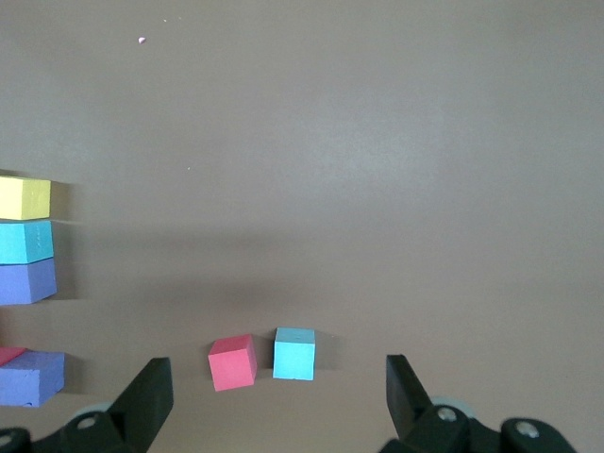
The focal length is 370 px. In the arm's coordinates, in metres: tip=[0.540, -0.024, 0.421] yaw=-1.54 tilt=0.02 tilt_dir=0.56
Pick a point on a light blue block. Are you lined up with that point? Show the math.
Light blue block: pixel (294, 343)
Where the gripper would land: (297, 238)
Offset right in the picture ≈ -0.005 m
Offset up in the picture ≈ -0.154 m
Picture right, in the arm's axes = (cos(yaw), sin(yaw)) = (cos(-1.54), sin(-1.54)) = (0.031, -1.000)
Picture up, in the arm's axes = (-sin(yaw), cos(yaw)) = (1.000, 0.031)
Move = offset right × picture right + offset up × picture up = -0.005 × (0.031, -1.000) + (-0.154) × (1.000, 0.031) = (-0.154, 0.000) m
New position = tip + move = (0.540, -0.024) + (-0.154, 0.000) = (0.386, -0.024) m
Distance to move = √((-0.154)² + 0.000²) = 0.154 m
Lined up (within 0.02 m)? 0.154 ≥ 0.02, so no
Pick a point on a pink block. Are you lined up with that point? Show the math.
Pink block: pixel (231, 358)
Where the gripper would land: (297, 238)
Offset right in the picture ≈ -0.099 m
Offset up in the picture ≈ -0.173 m
Picture right, in the arm's axes = (cos(yaw), sin(yaw)) = (cos(-1.54), sin(-1.54)) = (0.031, -1.000)
Picture up, in the arm's axes = (-sin(yaw), cos(yaw)) = (1.000, 0.031)
Move = offset right × picture right + offset up × picture up = -0.099 × (0.031, -1.000) + (-0.173) × (1.000, 0.031) = (-0.176, 0.094) m
New position = tip + move = (0.540, -0.024) + (-0.176, 0.094) = (0.364, 0.070) m
Distance to move = √((-0.176)² + 0.094²) = 0.200 m
Lined up (within 0.02 m)? 0.200 ≥ 0.02, so no
